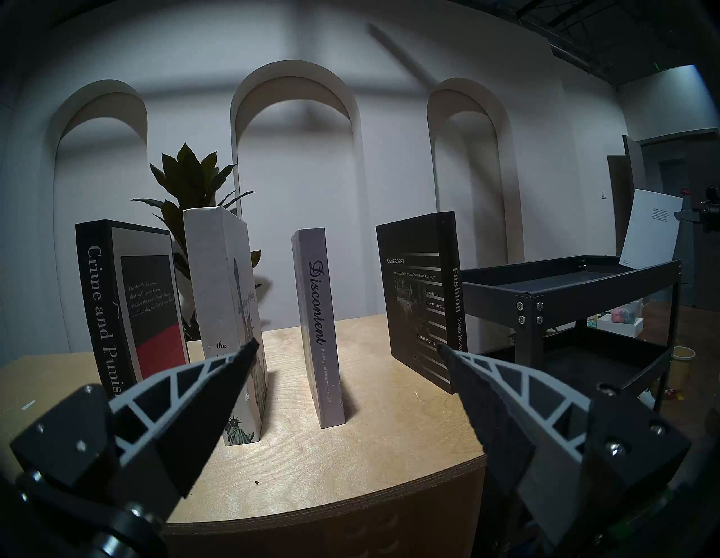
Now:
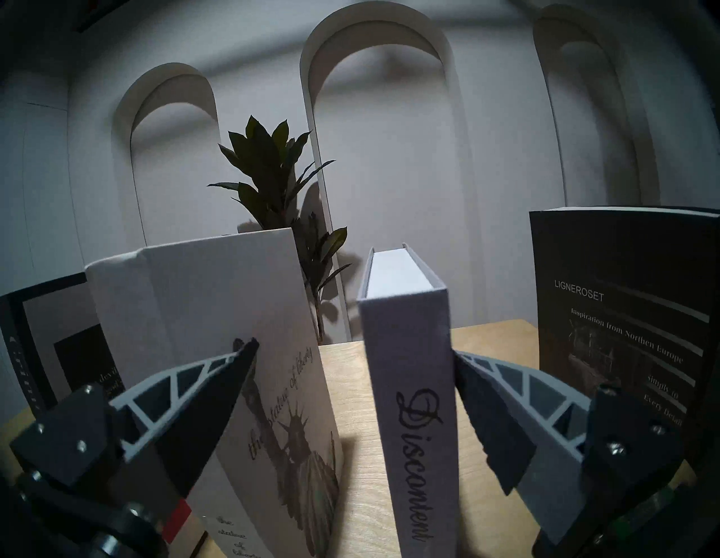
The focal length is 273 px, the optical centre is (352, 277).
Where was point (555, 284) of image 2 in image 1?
[387, 261]
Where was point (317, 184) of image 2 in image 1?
[235, 210]
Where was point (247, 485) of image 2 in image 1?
[239, 321]
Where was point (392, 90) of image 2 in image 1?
[307, 139]
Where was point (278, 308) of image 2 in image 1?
[244, 259]
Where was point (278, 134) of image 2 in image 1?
[206, 163]
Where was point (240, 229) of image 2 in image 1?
hidden
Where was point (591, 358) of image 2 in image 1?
[404, 294]
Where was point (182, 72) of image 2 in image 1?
[120, 90]
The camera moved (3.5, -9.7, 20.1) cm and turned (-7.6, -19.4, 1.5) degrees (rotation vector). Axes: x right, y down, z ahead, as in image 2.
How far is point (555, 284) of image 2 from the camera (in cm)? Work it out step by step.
In image 1: (387, 261)
Lens distortion: too large to triangulate
Depth ≈ 22.3 cm
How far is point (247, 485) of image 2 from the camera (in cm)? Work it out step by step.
In image 1: (239, 321)
Lens distortion: too large to triangulate
Depth ≈ 12.5 cm
